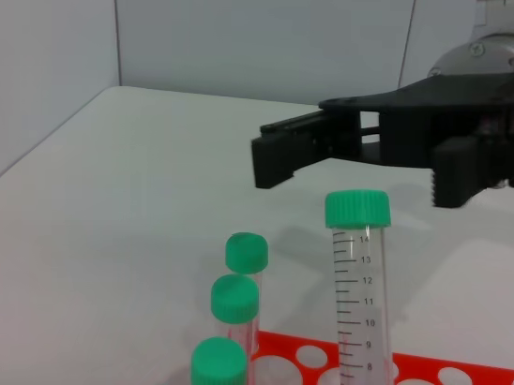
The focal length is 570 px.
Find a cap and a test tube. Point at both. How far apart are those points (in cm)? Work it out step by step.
Cap: at (234, 291), depth ~ 24.7 cm
Test tube: at (219, 362), depth ~ 21.2 cm
Offset in the image plane ~ 1.9 cm
Depth offset = 24.7 - 21.2 = 3.5 cm
Straight-line distance = sqrt(offset in the image plane**2 + depth offset**2) = sqrt(1.9**2 + 3.5**2) = 4.0 cm
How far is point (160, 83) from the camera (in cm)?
83.6
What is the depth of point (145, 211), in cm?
52.5
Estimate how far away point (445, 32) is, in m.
0.738
